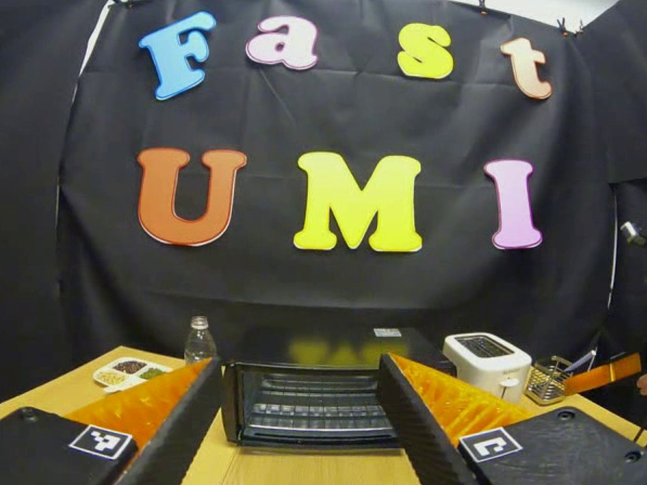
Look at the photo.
Query: i need the depth for the black electric oven at (313, 405)
Result: 55.3 cm
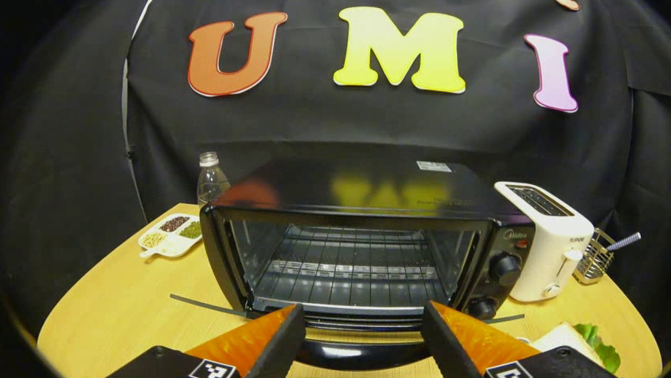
Query: i need the depth for the white toaster at (548, 235)
Result: 22.8 cm
